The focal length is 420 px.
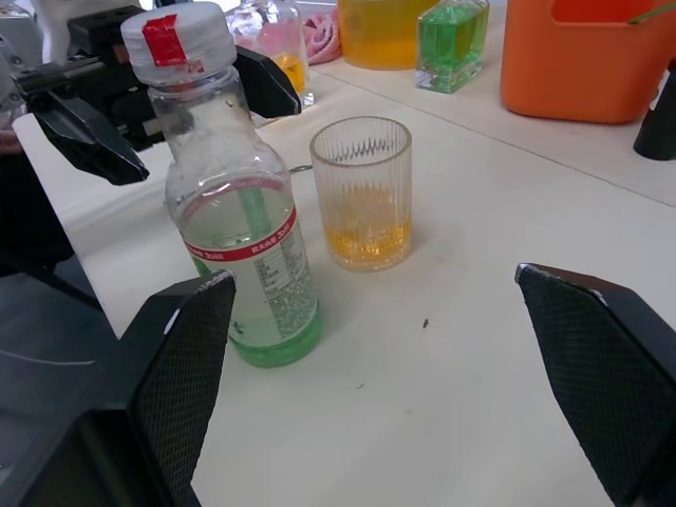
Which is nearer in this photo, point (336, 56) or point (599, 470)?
point (599, 470)

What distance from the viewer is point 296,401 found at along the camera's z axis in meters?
0.24

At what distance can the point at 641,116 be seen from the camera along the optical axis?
1.408 feet

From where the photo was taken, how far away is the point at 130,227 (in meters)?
0.38

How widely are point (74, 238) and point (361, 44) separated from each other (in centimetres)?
44.9

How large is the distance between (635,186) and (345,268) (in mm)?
260

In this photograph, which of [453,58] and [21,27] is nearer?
[21,27]

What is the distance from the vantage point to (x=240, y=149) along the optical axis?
0.18m

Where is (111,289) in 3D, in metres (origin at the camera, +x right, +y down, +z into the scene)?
(-0.177, 0.032, 0.321)

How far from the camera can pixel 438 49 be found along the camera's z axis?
0.50 metres

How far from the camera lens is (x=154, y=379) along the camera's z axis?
61mm

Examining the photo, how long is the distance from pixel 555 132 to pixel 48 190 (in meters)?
0.54

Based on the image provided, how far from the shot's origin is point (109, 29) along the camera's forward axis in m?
0.19

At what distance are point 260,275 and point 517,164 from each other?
297 mm

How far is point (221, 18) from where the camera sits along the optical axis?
15.3 centimetres

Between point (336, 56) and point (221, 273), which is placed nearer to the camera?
point (221, 273)

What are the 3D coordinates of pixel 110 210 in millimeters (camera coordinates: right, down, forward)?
(-224, -38, 402)

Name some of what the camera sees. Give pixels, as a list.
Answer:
- glass [362, 191]
